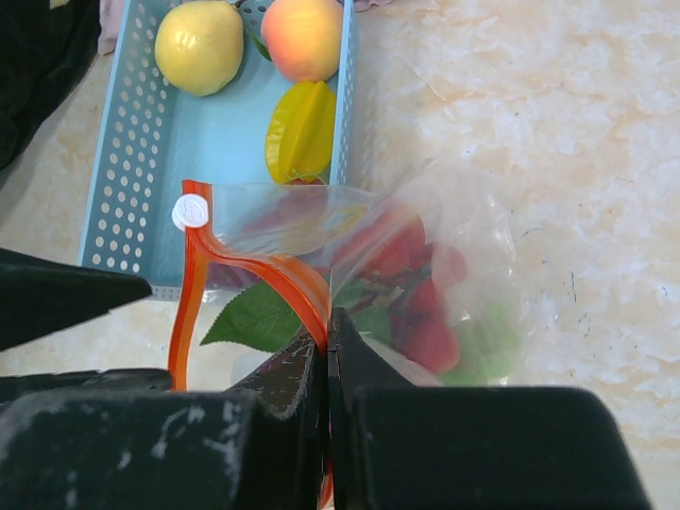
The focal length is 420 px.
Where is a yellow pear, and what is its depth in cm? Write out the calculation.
Position in the image: (199, 37)
Edges: (155, 48), (242, 48)
Span in the image = 242 - 155 = 87 px
Actual span ≈ 7.9 cm
Depth = focal length × actual span / span in the image = 420 × 7.9 / 87 = 38.1 cm
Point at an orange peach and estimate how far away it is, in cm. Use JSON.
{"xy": [301, 29], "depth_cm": 33.8}
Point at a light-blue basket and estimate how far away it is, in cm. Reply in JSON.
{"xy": [164, 137], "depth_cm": 42.4}
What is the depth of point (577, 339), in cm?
32.8
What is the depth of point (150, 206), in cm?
40.5
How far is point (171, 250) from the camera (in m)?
0.41
